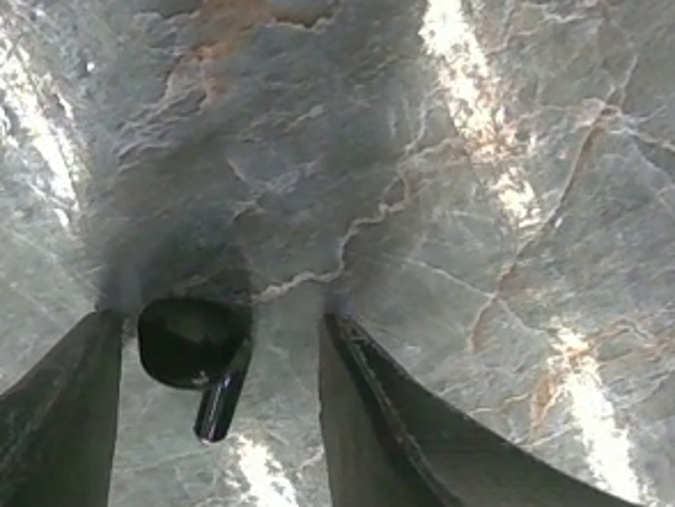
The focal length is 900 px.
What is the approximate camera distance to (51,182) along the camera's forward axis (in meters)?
0.135

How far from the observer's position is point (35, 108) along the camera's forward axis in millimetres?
128

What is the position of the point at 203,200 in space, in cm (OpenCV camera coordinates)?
(-2.1, -0.8, 13.9)

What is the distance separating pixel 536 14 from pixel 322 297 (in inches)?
2.17

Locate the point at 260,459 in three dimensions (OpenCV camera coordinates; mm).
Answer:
(-15, 38, 168)

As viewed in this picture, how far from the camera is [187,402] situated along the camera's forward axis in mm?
160

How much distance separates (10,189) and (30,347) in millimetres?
31

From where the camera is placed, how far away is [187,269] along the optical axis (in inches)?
5.70

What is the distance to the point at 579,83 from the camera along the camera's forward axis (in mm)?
133

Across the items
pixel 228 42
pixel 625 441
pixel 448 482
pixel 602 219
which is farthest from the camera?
pixel 625 441

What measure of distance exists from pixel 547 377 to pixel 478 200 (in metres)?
0.038

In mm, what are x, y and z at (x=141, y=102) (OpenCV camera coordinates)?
(-29, -22, 129)

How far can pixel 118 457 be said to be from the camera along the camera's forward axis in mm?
166

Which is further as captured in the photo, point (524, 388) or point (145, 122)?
point (524, 388)

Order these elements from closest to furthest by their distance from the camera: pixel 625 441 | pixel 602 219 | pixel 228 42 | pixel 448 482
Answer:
pixel 448 482 → pixel 228 42 → pixel 602 219 → pixel 625 441

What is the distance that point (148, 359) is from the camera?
143 mm

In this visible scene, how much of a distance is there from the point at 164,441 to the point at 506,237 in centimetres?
7.2

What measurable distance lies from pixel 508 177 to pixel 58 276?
0.073 m

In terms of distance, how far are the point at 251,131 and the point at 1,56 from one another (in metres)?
0.038

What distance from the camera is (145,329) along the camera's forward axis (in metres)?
0.143

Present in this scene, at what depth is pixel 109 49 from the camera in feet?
0.409

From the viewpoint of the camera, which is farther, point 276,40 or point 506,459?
point 276,40

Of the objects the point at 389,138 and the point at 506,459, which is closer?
the point at 506,459
